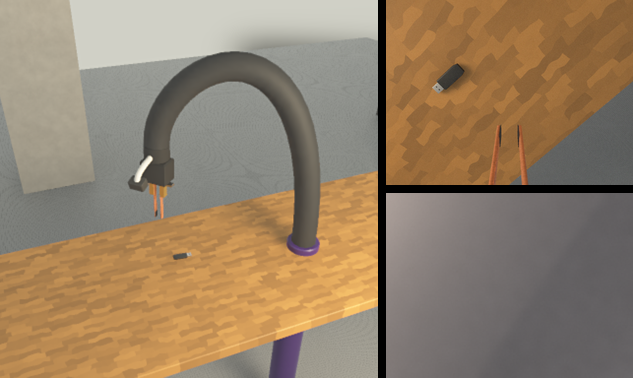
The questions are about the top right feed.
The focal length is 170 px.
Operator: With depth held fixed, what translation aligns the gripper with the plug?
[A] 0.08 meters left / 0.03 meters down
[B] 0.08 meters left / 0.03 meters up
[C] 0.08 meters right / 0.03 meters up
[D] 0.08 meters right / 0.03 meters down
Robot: B
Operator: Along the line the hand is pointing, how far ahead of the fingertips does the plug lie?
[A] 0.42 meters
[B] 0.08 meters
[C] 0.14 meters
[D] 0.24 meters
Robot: B
